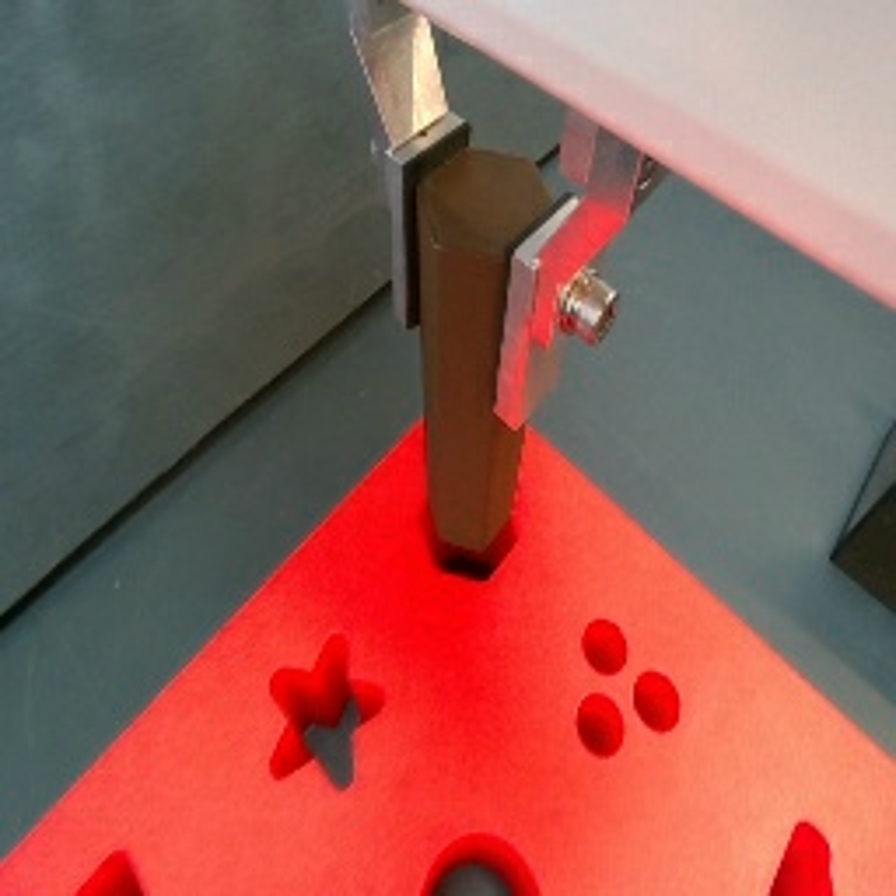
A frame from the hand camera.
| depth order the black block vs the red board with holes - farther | The black block. |
